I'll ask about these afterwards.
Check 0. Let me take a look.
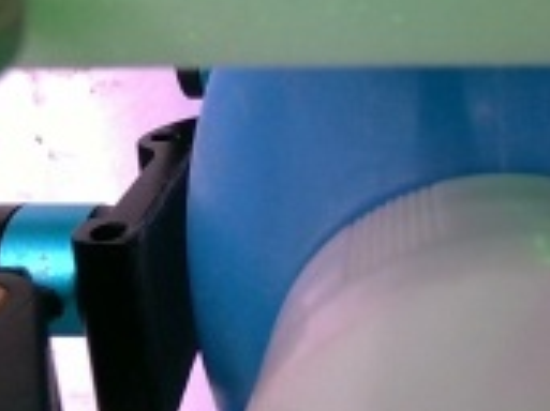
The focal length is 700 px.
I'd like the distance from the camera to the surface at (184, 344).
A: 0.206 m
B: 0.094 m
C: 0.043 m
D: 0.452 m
B
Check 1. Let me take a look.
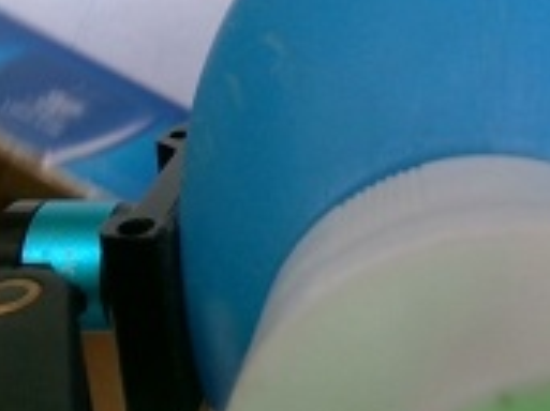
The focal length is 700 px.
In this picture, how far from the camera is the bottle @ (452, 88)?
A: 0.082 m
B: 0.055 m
A
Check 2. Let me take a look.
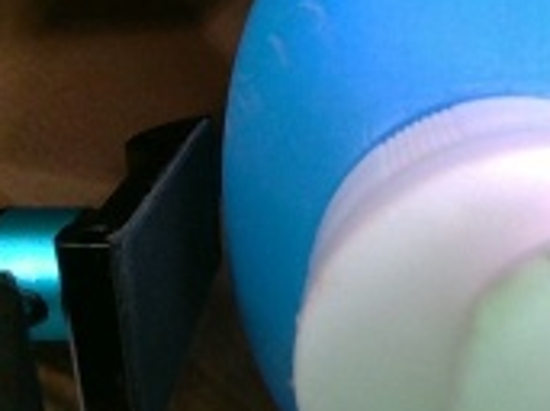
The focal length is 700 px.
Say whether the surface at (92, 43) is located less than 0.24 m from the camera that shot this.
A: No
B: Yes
B
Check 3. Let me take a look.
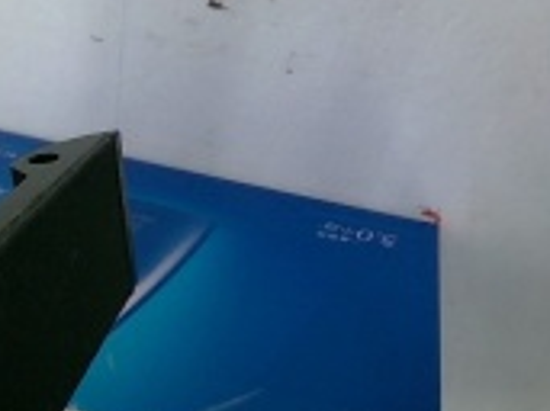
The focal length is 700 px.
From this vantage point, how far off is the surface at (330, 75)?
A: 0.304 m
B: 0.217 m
A
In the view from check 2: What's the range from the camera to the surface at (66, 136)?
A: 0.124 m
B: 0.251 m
A
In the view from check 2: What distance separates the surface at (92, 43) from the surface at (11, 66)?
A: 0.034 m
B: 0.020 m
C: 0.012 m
A
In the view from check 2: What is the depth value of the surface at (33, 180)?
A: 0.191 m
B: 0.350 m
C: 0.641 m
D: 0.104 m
D
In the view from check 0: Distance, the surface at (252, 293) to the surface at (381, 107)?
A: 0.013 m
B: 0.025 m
B
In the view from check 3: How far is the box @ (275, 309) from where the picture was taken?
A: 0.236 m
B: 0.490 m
A
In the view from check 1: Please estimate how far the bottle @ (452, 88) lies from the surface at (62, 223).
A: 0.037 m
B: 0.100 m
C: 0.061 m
C
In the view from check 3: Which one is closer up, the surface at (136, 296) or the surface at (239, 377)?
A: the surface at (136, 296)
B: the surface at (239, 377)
B
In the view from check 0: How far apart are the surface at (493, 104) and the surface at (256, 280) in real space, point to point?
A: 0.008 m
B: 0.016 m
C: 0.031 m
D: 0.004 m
C
